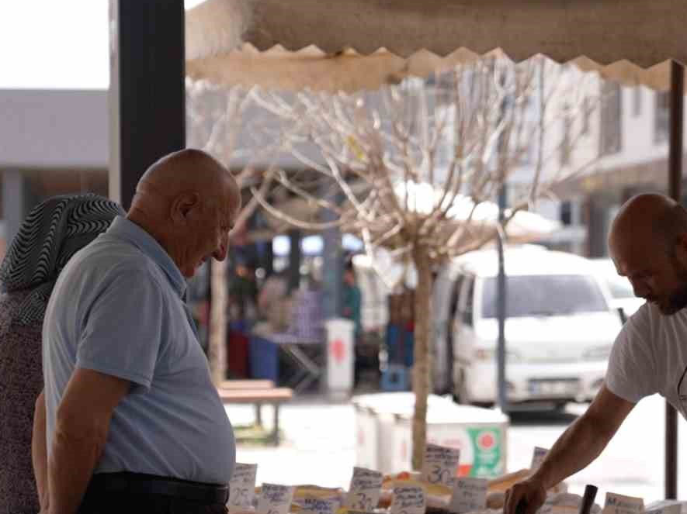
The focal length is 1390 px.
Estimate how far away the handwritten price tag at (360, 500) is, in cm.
424.6
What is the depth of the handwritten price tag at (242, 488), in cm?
430.1
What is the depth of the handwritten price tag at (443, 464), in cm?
481.6
